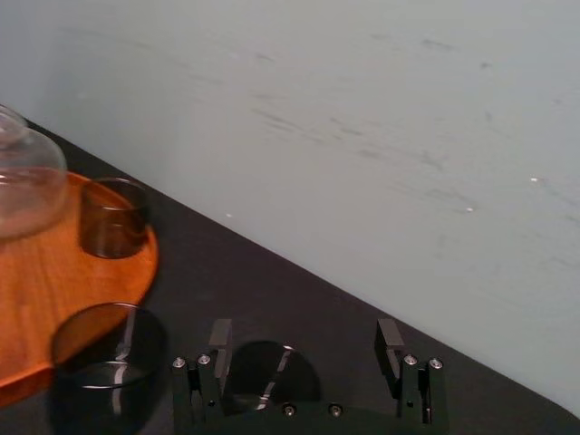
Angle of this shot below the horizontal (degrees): 25
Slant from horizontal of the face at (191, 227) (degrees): 0
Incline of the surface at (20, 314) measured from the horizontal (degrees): 0
